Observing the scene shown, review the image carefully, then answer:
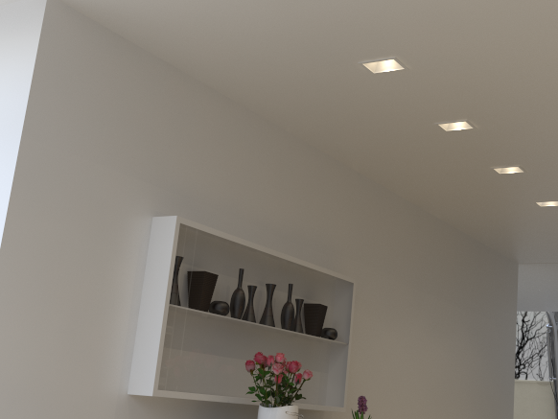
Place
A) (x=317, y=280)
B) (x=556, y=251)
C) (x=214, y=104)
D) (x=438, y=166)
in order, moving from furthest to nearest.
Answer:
1. (x=556, y=251)
2. (x=438, y=166)
3. (x=317, y=280)
4. (x=214, y=104)

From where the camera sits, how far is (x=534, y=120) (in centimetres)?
498

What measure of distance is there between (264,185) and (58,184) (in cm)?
164

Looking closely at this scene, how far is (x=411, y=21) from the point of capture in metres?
3.92

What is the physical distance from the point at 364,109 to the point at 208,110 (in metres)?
0.94

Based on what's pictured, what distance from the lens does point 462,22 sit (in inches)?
152

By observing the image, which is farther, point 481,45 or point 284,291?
point 284,291

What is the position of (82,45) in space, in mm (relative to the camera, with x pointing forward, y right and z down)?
(4266, -955, -804)

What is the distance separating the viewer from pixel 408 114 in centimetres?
513

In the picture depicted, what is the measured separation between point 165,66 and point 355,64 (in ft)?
3.47

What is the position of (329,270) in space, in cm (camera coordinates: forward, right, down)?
(574, 34, 41)

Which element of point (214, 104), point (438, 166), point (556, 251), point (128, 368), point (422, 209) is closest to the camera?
point (128, 368)

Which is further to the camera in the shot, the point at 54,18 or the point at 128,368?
the point at 128,368

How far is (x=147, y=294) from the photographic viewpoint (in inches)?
177

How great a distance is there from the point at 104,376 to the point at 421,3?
2.35 metres

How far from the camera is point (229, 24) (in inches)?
165

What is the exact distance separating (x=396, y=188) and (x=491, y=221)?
1.26m

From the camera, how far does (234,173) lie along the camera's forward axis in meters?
5.21

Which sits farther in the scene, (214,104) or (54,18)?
(214,104)

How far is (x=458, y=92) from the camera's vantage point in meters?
4.70

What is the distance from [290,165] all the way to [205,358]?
62.8 inches

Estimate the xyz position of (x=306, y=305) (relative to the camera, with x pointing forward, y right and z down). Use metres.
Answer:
(5.49, 0.18, 0.62)

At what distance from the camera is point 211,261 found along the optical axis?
15.5 feet
